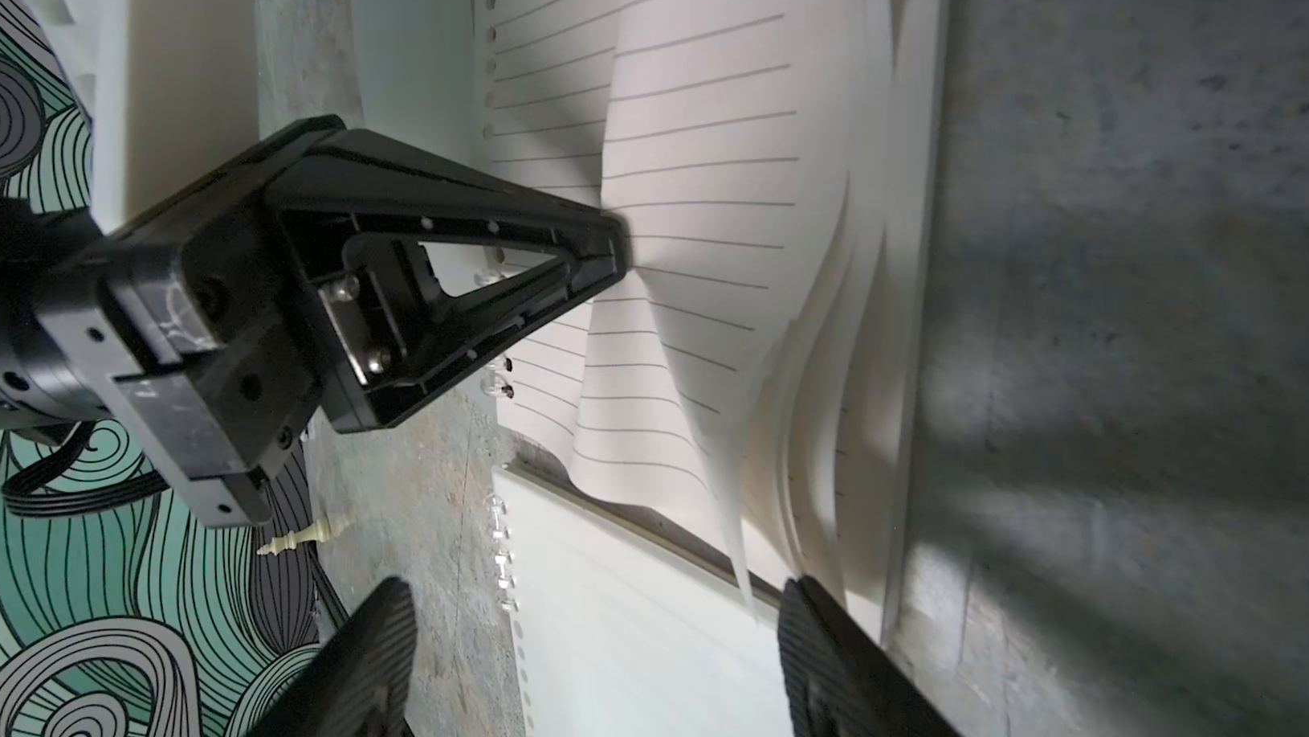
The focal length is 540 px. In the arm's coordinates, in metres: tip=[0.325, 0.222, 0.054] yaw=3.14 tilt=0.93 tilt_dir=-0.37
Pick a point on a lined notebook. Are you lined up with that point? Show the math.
Lined notebook: pixel (687, 33)
Spot straight below the gripper: (759, 511)
Gap right in the image ≈ -0.022 m
Gap up in the image ≈ 0.102 m
Image right, in the arm's axes = (cos(yaw), sin(yaw)) = (cos(3.14), sin(3.14)) = (-1.000, 0.002)
Image up, in the arm's axes = (-sin(yaw), cos(yaw)) = (-0.002, -1.000)
Move = gap right * image right + gap up * image up = -0.022 * (-1.000, 0.002) + 0.102 * (-0.002, -1.000) = (0.022, -0.102) m
Target = tip + move = (0.325, 0.222) + (0.022, -0.102) = (0.347, 0.120) m
Distance to move = sqrt(0.022^2 + (-0.102)^2) = 0.104 m
Lined up (within 0.02 m)? 0.104 >= 0.02, so no
